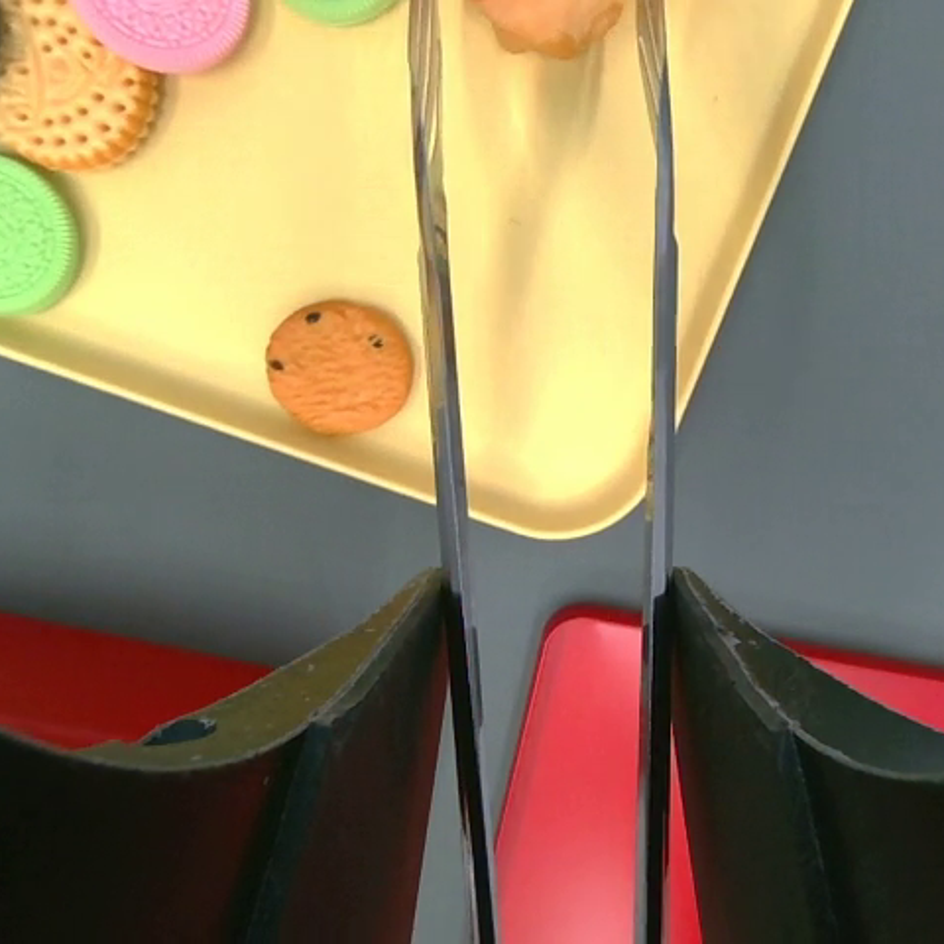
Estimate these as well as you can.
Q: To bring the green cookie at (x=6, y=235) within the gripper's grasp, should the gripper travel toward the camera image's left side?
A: yes
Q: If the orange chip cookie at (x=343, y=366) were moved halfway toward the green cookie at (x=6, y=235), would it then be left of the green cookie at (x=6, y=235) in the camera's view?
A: no
